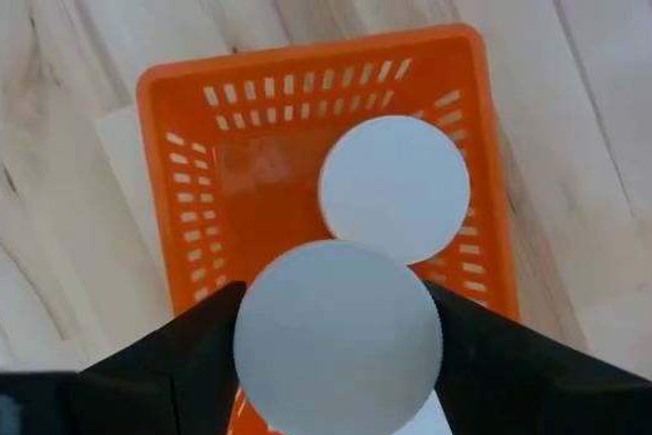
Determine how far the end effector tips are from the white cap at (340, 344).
about 2.5 cm
